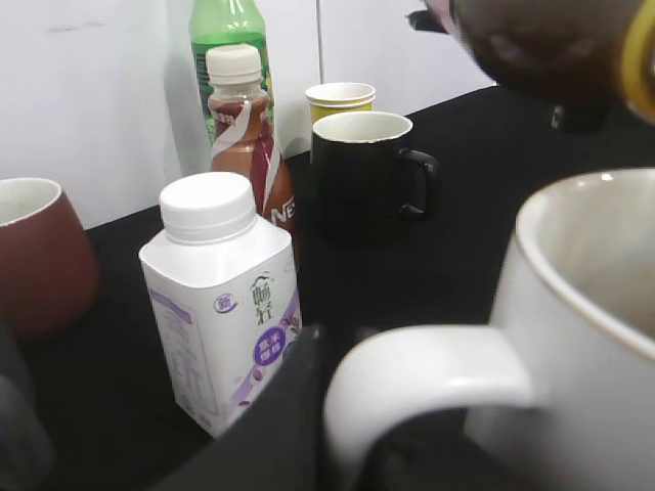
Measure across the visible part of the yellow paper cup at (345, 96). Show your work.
Physical size ≈ 7.0 cm
Edge pixels: (309, 105), (374, 90)
Size in the image = √((374 - 309)² + (105 - 90)²) = 67 px
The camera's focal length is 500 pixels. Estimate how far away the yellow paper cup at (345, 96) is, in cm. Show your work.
Distance = focal length · physical size / size in the image = 500 · 7.0 / 67 = 52.2 cm
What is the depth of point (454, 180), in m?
0.490
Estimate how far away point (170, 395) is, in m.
0.264
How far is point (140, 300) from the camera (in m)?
0.339
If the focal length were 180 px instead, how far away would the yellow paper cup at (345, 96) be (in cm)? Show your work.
Distance = focal length · physical size / size in the image = 180 · 7.0 / 67 = 18.8 cm
